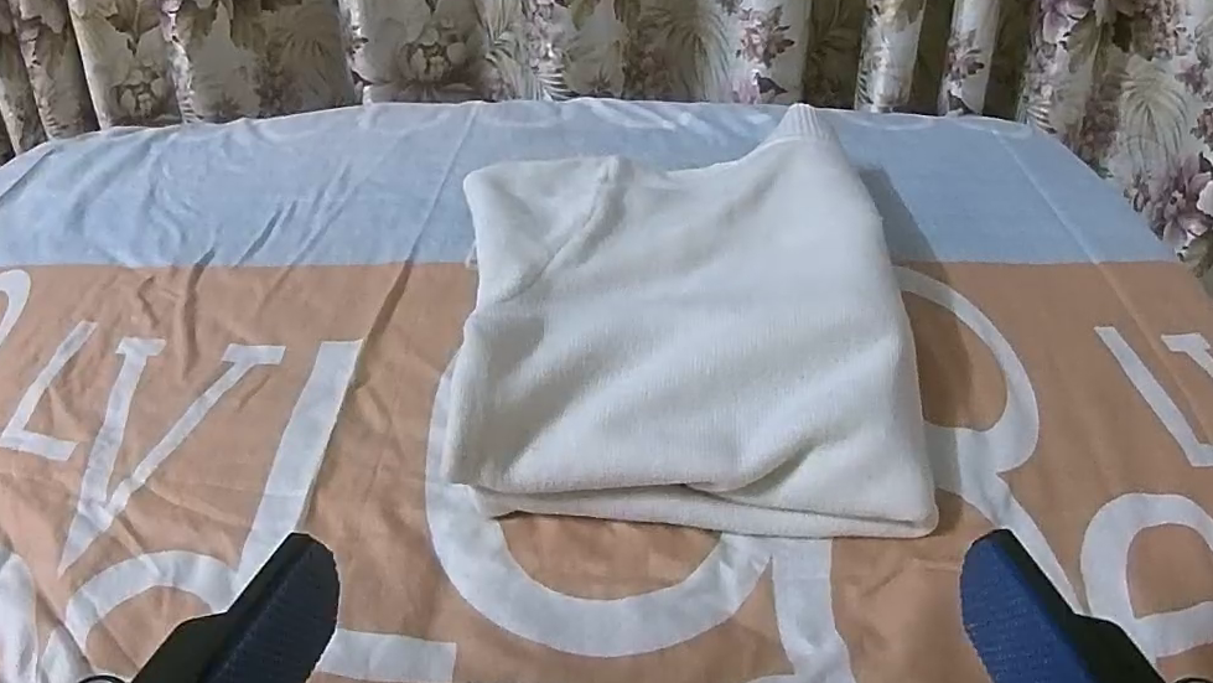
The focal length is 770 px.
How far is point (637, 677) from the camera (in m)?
0.234
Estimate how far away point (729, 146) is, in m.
0.553
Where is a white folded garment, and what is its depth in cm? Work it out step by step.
Location: (691, 358)
Edge pixels: (466, 322), (908, 322)
Apparent span = 908 - 466 = 442 px
Real span ~ 18.3 cm
Depth = focal length * real span / apparent span = 770 * 18.3 / 442 = 31.9 cm
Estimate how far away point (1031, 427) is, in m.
0.325
